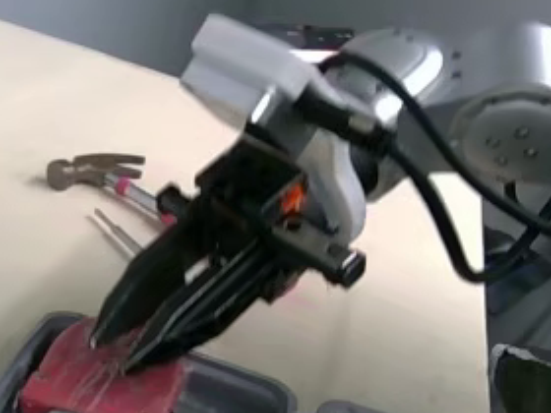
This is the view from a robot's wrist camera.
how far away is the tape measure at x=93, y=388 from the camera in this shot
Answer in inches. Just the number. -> 11
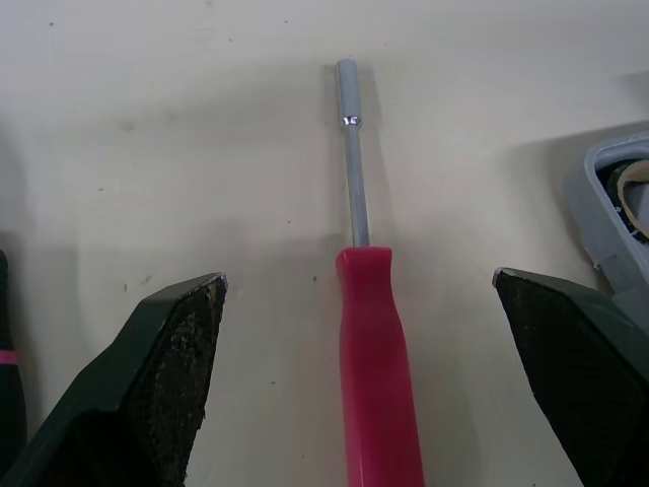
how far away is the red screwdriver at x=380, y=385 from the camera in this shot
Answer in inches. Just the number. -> 4
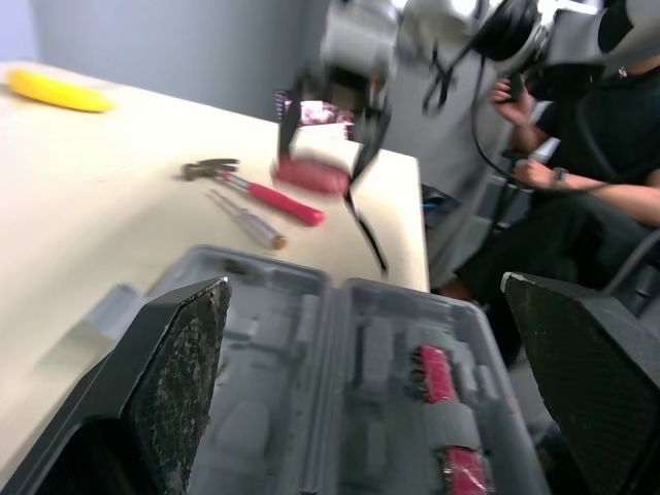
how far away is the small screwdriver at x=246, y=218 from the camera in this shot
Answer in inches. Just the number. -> 16
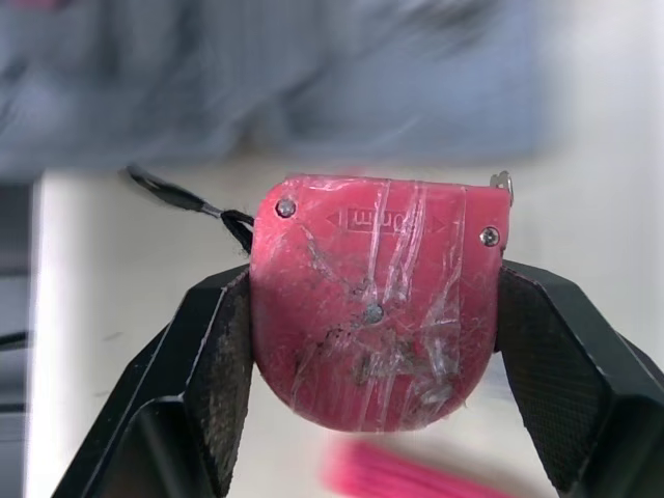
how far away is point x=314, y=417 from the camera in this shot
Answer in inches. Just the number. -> 3
